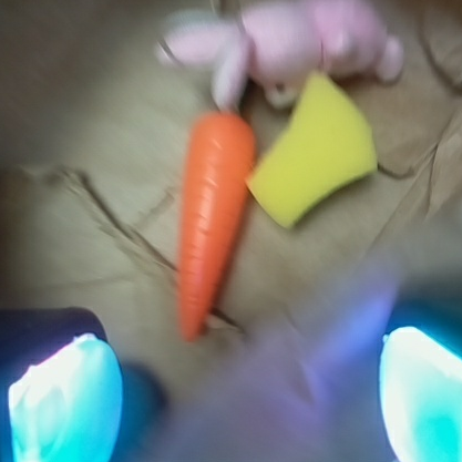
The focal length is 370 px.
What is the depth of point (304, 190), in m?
0.148
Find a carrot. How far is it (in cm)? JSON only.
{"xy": [212, 217], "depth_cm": 15.2}
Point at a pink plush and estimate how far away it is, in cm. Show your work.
Position in the image: (296, 38)
Endpoints: (268, 1), (292, 102)
Size in pixels = √((292 − 268)² + (102 − 1)²) = 104 px
Real size ≈ 4.0 cm
Depth = focal length × real size ÷ size in pixels = 370 × 4.0 ÷ 104 = 14.2 cm
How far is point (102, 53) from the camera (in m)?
0.182
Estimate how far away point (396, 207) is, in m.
0.171
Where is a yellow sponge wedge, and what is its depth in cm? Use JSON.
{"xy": [317, 152], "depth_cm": 14.5}
